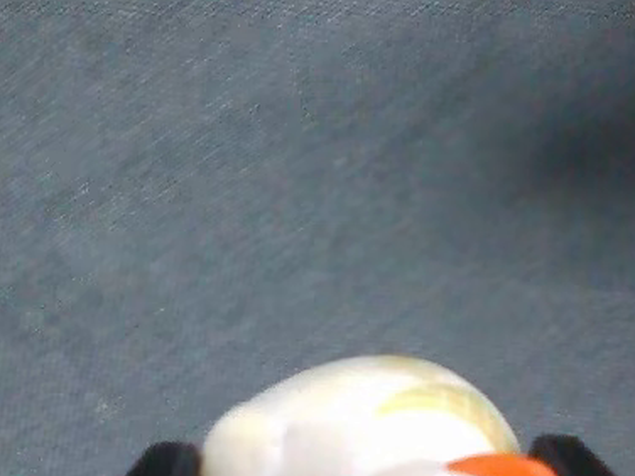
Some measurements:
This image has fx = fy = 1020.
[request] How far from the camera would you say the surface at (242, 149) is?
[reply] About 11 inches.
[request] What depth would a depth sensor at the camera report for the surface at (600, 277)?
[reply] About 12 inches.
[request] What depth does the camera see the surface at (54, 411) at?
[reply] About 12 inches.
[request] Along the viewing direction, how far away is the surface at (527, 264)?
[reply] About 12 inches.
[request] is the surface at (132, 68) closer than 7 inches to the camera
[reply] No.
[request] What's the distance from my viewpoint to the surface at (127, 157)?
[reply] About 11 inches.
